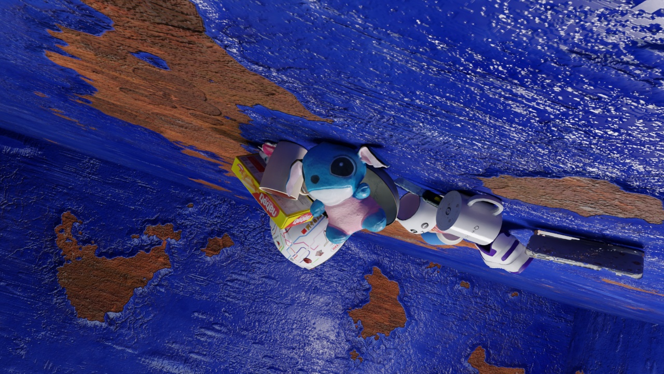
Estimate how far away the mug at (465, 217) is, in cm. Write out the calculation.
Edge pixels: (437, 208), (501, 224)
Physical size ≈ 13.0 cm
Size in pixels = sqrt((501 - 437)^2 + (224 - 208)^2) = 66 px
Focal length ≈ 480 px
Depth = focal length * physical size / size in pixels = 480 * 13.0 / 66 = 94.5 cm
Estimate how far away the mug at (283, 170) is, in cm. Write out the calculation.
Edge pixels: (283, 141), (283, 197)
Physical size ≈ 11.4 cm
Size in pixels = 197 - 141 = 56 px
Depth = focal length * physical size / size in pixels = 480 * 11.4 / 56 = 97.7 cm
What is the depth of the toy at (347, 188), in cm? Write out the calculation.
Edge pixels: (337, 144), (337, 243)
Physical size ≈ 18.0 cm
Size in pixels = 243 - 144 = 99 px
Depth = focal length * physical size / size in pixels = 480 * 18.0 / 99 = 87.3 cm
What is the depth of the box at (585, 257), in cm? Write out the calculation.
Edge pixels: (528, 241), (643, 265)
Physical size ≈ 24.9 cm
Size in pixels = sqrt((643 - 528)^2 + (265 - 241)^2) = 117 px
Depth = focal length * physical size / size in pixels = 480 * 24.9 / 117 = 102.2 cm
